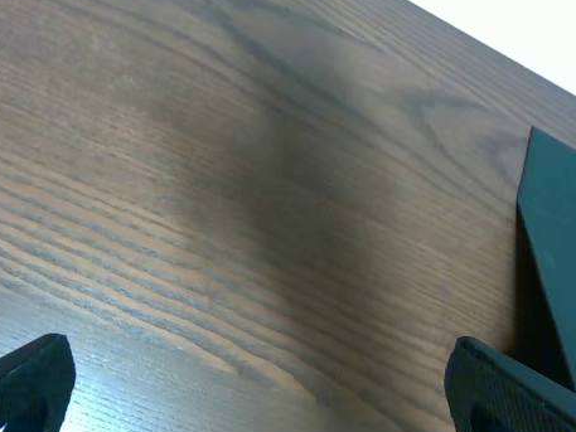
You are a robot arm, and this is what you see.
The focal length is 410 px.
distance camera the surface at (80, 325)
I need it in inches.
9.8
depth from camera for the surface at (369, 18)
I need it in inches.
14.3
The surface at (364, 324) and the surface at (490, 107): which one is nearer to the camera?
surface at (364, 324)
Give the depth of the surface at (560, 318) relative to the camera. I need it in inches.
11.9
Using depth, how far is the surface at (80, 325) from the surface at (369, 18) (inches)?
13.3
